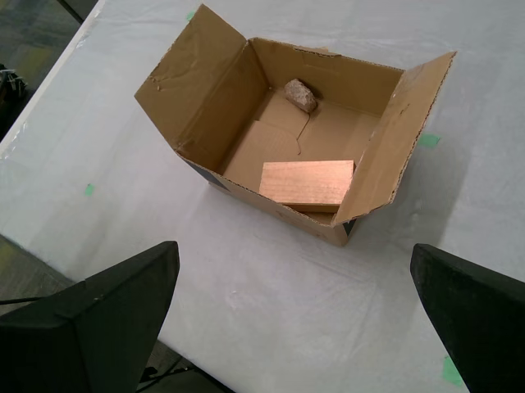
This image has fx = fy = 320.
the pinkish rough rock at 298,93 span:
5.9 centimetres.
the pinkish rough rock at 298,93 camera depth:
48.3 centimetres.
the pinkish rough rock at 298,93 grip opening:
3.2 centimetres.
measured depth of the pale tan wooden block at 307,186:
41.5 centimetres.
